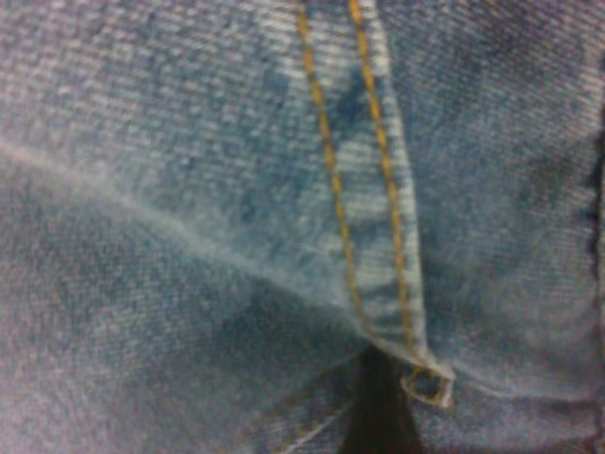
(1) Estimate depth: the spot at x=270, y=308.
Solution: It's 10.9 centimetres away.
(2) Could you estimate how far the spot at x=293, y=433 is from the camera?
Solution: Depth: 11.3 centimetres.
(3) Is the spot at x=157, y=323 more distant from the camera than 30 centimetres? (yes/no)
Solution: No
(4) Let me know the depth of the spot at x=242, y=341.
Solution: 10.7 centimetres.
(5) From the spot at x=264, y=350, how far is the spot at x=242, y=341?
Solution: I'd say 0.5 centimetres.
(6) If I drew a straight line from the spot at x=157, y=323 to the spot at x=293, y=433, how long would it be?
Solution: Close to 3.5 centimetres.
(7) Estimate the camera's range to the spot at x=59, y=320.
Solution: 10.0 centimetres, roughly.
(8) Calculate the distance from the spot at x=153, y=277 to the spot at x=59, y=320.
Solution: Roughly 1.7 centimetres in a straight line.
